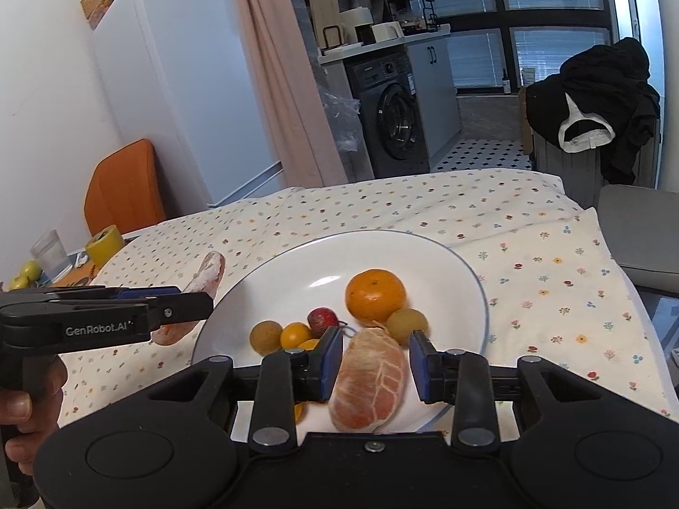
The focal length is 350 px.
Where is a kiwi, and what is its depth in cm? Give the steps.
Location: (407, 320)
Opposite edges: (390, 334), (424, 316)
Size in the image = √((424 − 390)² + (334 − 316)²) = 38 px
Actual size ≈ 2.5 cm
Distance from the camera = focal length × actual size / size in the image = 350 × 2.5 / 38 = 23.0 cm
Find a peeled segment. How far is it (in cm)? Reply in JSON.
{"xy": [368, 392], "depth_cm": 17.8}
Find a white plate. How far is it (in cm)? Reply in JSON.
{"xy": [306, 278], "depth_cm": 29.4}
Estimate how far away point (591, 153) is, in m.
0.880
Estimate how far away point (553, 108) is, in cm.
86.9
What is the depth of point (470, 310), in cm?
20.8
